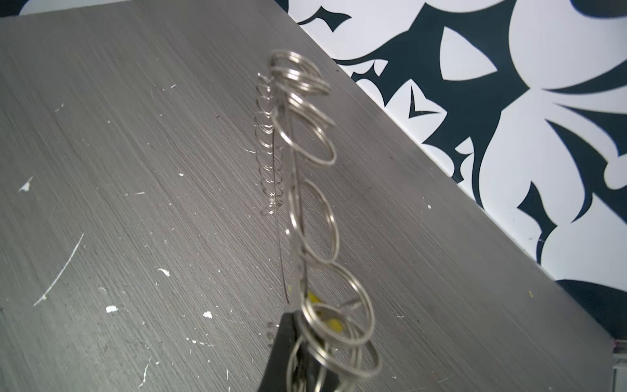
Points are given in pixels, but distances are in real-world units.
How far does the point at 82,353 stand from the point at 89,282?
6.8 cm

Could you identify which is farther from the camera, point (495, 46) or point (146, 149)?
point (495, 46)

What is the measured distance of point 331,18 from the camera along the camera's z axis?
1.798ft

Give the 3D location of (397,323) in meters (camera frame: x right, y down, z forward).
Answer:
(0.145, 0.174, 0.324)

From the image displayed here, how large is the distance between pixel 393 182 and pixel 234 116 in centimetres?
33.1

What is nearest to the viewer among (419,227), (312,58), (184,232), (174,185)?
(184,232)

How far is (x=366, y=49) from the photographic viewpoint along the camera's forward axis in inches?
20.52

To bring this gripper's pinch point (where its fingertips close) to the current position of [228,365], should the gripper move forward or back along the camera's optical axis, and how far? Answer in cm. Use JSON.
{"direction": "forward", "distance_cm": 16.1}

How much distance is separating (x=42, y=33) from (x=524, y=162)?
89.5 cm

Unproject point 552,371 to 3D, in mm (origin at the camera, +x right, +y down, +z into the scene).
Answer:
(412, 262, 356)

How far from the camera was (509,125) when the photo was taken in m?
0.403

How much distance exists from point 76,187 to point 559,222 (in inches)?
31.74

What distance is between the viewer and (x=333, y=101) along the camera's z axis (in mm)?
495

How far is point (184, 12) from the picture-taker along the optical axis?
0.493 m

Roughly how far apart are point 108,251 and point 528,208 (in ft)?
2.365

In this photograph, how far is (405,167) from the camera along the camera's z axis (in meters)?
0.465

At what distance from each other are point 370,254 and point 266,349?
200 mm

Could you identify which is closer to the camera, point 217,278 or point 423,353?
point 217,278

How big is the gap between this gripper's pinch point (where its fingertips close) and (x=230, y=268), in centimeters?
22.8

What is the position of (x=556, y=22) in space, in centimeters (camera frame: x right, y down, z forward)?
(37.0, -23.6, 31.6)

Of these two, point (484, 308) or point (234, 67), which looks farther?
point (234, 67)

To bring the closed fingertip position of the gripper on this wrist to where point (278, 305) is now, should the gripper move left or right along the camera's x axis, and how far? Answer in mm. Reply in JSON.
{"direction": "left", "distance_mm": 27}

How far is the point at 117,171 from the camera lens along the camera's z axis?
31.6 centimetres

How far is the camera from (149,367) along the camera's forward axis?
23.9cm

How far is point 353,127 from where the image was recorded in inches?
18.74

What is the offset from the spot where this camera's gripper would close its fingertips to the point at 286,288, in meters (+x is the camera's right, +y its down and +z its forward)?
(-0.017, 0.067, 0.210)

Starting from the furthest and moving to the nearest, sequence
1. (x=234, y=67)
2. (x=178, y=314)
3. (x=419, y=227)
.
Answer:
(x=234, y=67), (x=419, y=227), (x=178, y=314)
